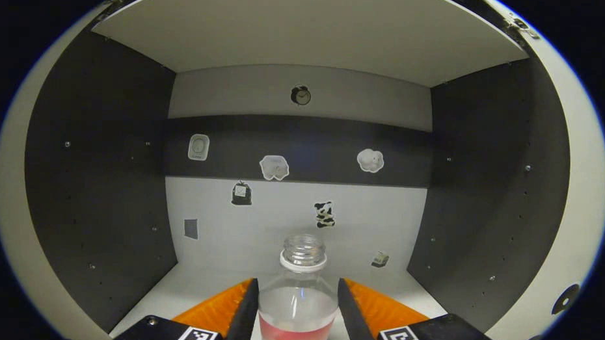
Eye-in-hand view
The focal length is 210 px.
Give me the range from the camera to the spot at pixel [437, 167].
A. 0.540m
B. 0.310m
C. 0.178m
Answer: B
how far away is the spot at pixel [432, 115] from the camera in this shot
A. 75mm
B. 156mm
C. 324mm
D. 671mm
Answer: C
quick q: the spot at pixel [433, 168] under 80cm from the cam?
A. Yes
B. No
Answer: A
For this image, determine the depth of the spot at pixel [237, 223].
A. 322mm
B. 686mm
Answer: A
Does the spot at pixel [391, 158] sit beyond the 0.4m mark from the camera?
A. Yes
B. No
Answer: B
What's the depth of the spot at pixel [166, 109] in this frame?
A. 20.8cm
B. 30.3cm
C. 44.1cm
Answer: B
